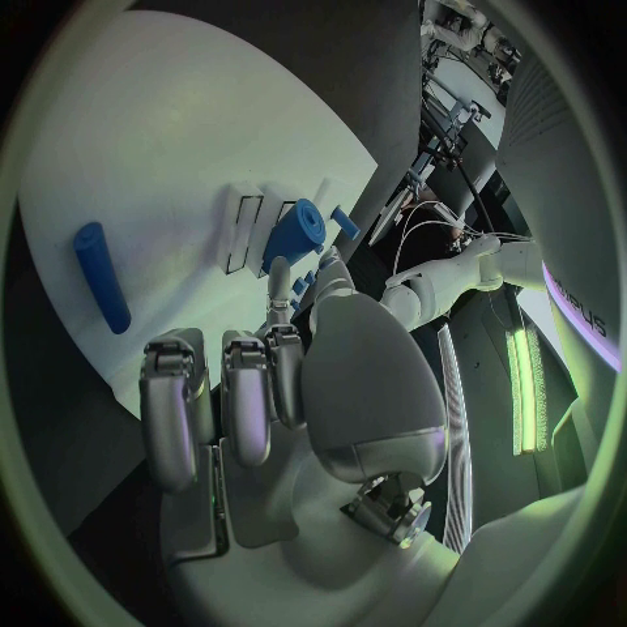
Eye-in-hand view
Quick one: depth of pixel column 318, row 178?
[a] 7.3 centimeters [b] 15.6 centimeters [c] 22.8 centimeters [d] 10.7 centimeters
b
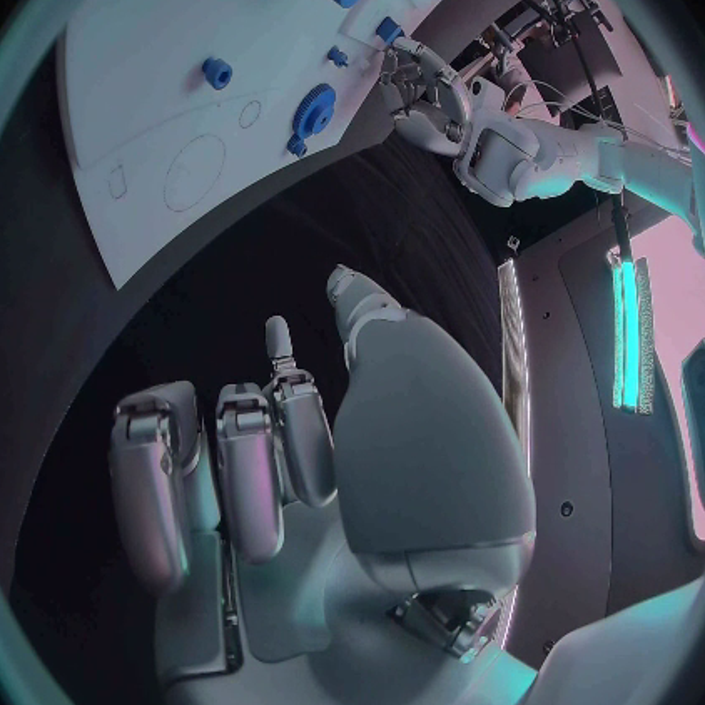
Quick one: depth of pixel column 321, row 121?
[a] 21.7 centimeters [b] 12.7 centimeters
a
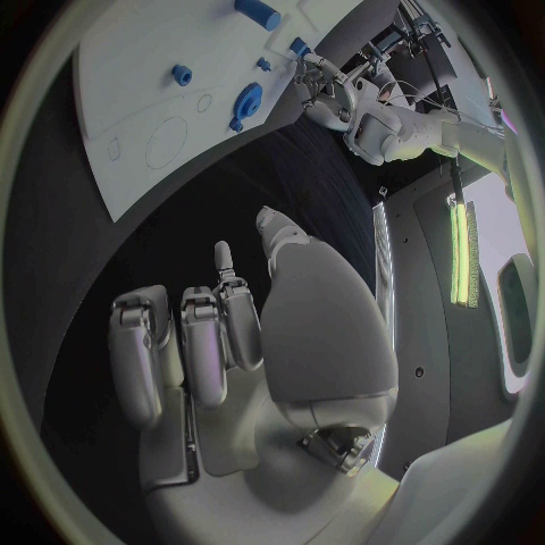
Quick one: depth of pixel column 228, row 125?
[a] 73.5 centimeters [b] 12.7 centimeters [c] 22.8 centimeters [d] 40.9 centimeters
c
